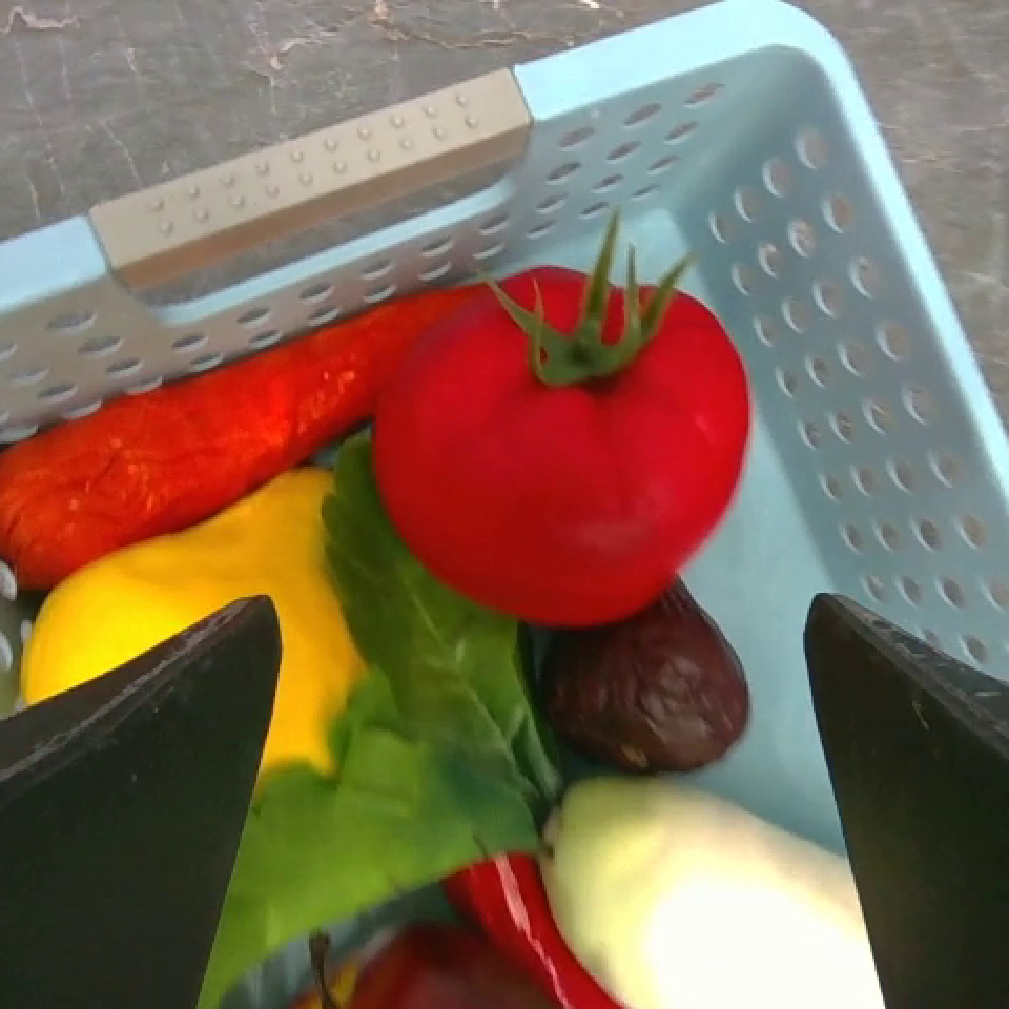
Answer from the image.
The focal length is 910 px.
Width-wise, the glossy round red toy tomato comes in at 7.9 cm.
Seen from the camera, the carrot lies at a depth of 19.5 cm.
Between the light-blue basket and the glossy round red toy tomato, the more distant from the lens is the light-blue basket.
